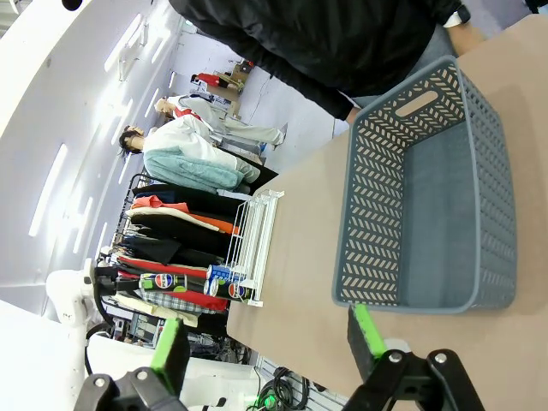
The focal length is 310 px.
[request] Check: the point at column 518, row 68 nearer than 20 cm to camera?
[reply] no
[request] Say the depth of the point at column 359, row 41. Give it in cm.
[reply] Maybe 60.1 cm.
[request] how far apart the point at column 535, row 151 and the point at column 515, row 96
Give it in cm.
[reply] I get 10.5 cm.
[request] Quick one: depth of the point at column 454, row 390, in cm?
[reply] 7.8 cm or so.
